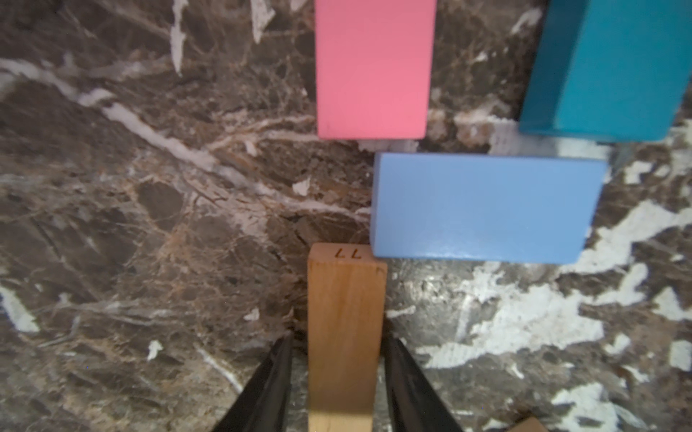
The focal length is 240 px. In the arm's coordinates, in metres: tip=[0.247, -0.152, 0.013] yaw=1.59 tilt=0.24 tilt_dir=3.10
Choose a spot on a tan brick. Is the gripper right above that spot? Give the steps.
Tan brick: at (346, 337)
Spot straight below the gripper: (338, 351)
Gap right in the image ≈ 0.002 m
Gap up in the image ≈ 0.016 m
Image right, in the arm's axes = (cos(yaw), sin(yaw)) = (cos(1.59), sin(1.59)) = (-0.019, 1.000)
Image up, in the arm's axes = (-sin(yaw), cos(yaw)) = (-1.000, -0.019)
Move = gap right × image right + gap up × image up = 0.002 × (-0.019, 1.000) + 0.016 × (-1.000, -0.019) = (-0.016, 0.002) m
Target = tip + move = (0.247, -0.152) + (-0.016, 0.002) = (0.231, -0.150) m
Length of the move = √((-0.016)² + 0.002²) = 0.016 m
Lined up (within 0.02 m)? 0.016 < 0.02, so yes
